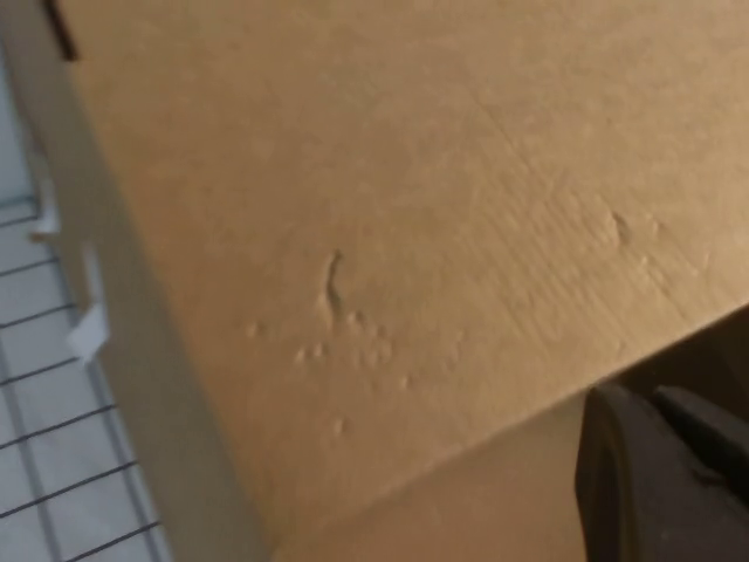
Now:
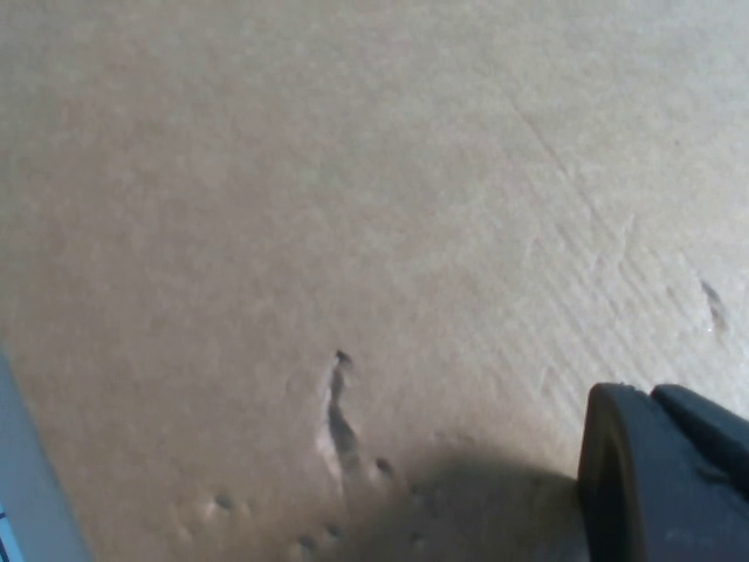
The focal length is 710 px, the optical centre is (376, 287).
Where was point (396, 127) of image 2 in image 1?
[386, 119]
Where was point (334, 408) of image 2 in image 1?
[329, 283]
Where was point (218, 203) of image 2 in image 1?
[265, 169]
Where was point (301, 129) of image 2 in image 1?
[320, 124]
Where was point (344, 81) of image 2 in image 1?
[352, 92]
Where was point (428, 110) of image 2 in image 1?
[411, 107]
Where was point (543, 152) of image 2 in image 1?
[495, 131]
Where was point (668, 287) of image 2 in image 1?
[584, 217]
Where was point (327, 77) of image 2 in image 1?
[340, 91]
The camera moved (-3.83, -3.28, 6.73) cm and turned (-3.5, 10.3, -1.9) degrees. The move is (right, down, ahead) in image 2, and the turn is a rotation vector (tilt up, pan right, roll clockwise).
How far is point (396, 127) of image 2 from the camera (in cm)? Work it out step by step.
Same point in image 1: (386, 119)
Lens distortion: small
Corrected for the turn = (386, 119) rotated by (3.5, -10.3, 1.9) degrees = (263, 68)
Parallax in x = 263 - 396 = -133 px
Pixels from centre = 263 - 376 = -113 px
Depth = (focal length * move right - pixels from centre * move ahead) / parallax = (710 * (-3.83) - (-113) * 6.73) / (-133) = (-2719.3 - (-760.49)) / (-133) = -1958.81 / (-133) = 14.7 cm
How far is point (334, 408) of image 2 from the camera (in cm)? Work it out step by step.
Same point in image 1: (329, 283)
Lens distortion: small
Corrected for the turn = (329, 283) rotated by (3.5, -10.3, 1.9) degrees = (198, 235)
Parallax in y = 235 - 408 = -173 px
Pixels from centre = 235 - 287 = -52 px
Depth = (focal length * move down - pixels from centre * move ahead) / parallax = (710 * (-3.28) - (-52) * 6.73) / (-173) = (-2328.8 - (-349.96)) / (-173) = -1978.84 / (-173) = 11.4 cm
